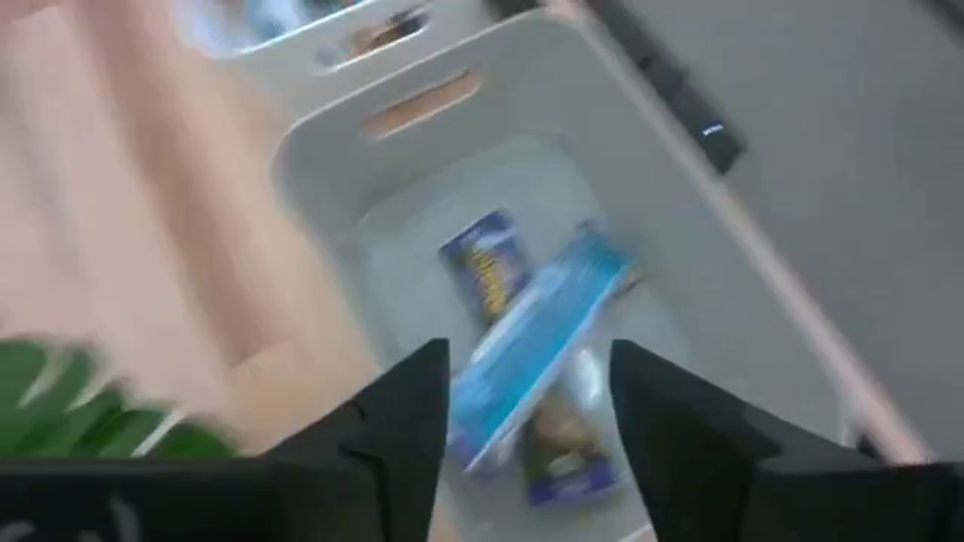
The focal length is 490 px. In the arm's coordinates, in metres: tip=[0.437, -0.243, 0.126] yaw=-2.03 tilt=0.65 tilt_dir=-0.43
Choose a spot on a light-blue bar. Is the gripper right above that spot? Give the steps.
Light-blue bar: at (535, 354)
Going straight down, the gripper lands at: (513, 387)
Offset right in the picture ~ 0.010 m
Offset up in the picture ~ 0.015 m
Picture right, in the arm's axes = (cos(yaw), sin(yaw)) = (cos(-2.03), sin(-2.03)) = (-0.443, -0.896)
Picture up, in the arm's axes = (-sin(yaw), cos(yaw)) = (0.896, -0.443)
Move = offset right * picture right + offset up * picture up = 0.010 * (-0.443, -0.896) + 0.015 * (0.896, -0.443) = (0.009, -0.016) m
Goal = tip + move = (0.437, -0.243) + (0.009, -0.016) = (0.446, -0.259) m
Length of the move = sqrt(0.009**2 + (-0.016)**2) = 0.018 m
Lined up (within 0.02 m)? 0.018 < 0.02, so yes
